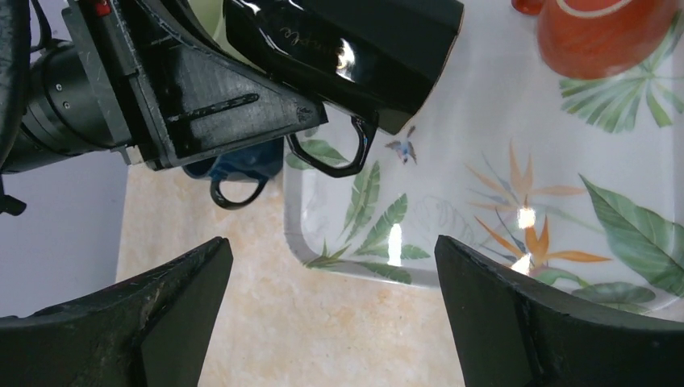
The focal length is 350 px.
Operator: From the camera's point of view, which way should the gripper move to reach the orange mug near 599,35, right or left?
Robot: right
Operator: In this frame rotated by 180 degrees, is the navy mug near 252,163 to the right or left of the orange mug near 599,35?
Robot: right
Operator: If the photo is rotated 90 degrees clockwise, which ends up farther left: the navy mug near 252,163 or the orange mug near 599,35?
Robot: the navy mug
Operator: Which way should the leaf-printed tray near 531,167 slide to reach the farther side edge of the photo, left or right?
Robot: left
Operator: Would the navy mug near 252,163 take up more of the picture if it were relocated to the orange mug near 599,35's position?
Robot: yes
